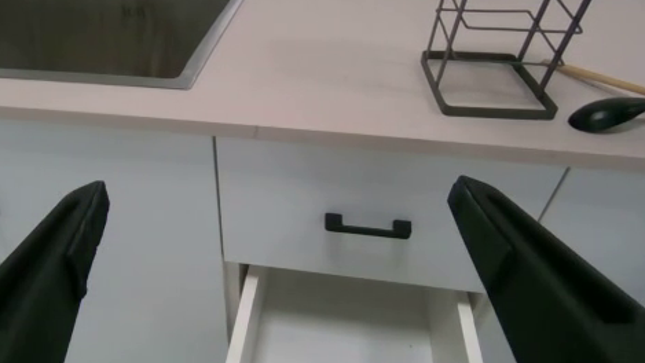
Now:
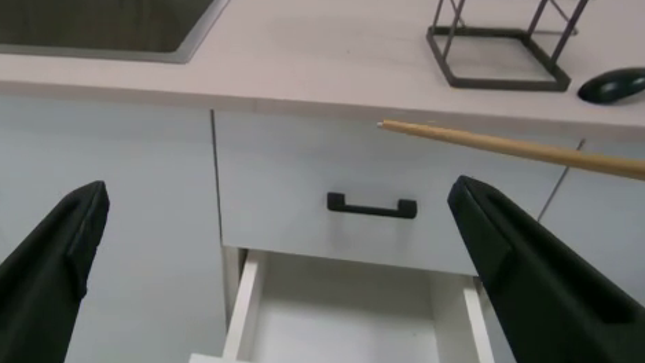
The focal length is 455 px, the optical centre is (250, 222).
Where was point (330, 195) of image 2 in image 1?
[328, 216]
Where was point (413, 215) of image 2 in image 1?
[407, 235]
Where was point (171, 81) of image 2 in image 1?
[174, 108]
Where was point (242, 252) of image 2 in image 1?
[243, 267]
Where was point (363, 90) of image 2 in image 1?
[360, 117]
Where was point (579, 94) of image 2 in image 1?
[569, 122]
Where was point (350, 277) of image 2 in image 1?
[348, 289]
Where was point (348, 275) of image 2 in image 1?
[346, 287]
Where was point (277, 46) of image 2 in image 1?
[276, 70]
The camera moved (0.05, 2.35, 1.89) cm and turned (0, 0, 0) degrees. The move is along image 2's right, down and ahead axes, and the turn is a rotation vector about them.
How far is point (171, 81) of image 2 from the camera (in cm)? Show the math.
Same point in image 1: (174, 108)
Lens distortion: small
Corrected for the turn = (174, 108) rotated by (0, 0, 0) degrees = (174, 108)
Parallax in y = 108 - 81 = 27 px
Pixels from centre = 108 - 222 = -114 px
Depth = (focal length * move down - pixels from centre * move ahead) / parallax = (455 * 2.35 - (-114) * 1.89) / 27 = (1069.25 - (-215.46)) / 27 = 1284.71 / 27 = 47.6 cm
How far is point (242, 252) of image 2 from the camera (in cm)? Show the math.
Same point in image 1: (243, 267)
Lens distortion: small
Corrected for the turn = (243, 267) rotated by (0, 0, 0) degrees = (243, 267)
Parallax in y = 267 - 252 = 15 px
Pixels from centre = 267 - 222 = 45 px
Depth = (focal length * move down - pixels from centre * move ahead) / parallax = (455 * 2.35 - 45 * 1.89) / 15 = (1069.25 - 85.05) / 15 = 984.2 / 15 = 65.6 cm
